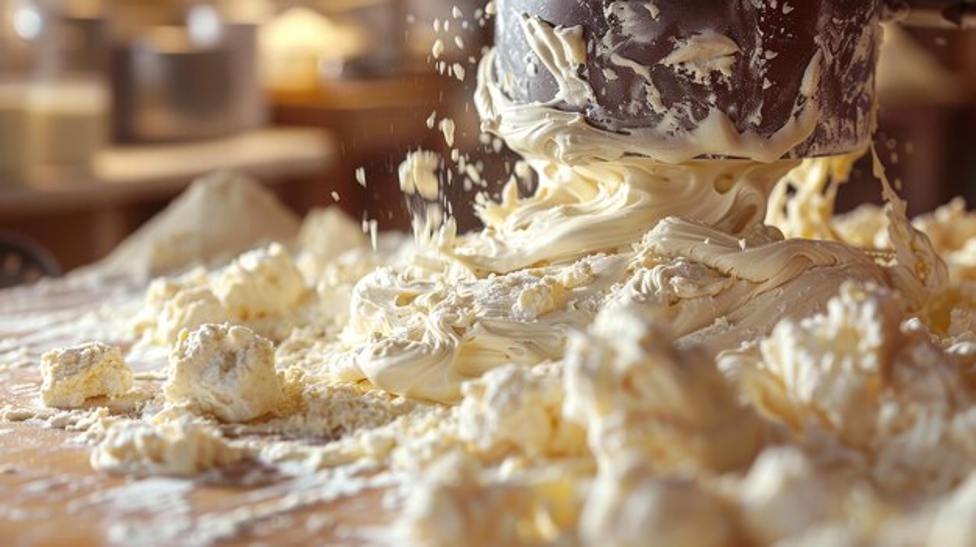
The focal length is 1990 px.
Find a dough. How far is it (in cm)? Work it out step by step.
Location: (162, 448)
Edge pixels: (92, 451), (240, 451)
Size in the image = 240 − 92 = 148 px
Physical size ≈ 4.8 cm
Distance = focal length × physical size ÷ size in the image = 1990 × 4.8 ÷ 148 = 64.5 cm
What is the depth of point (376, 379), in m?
0.687
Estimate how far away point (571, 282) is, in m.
0.702
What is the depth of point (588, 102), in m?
0.699
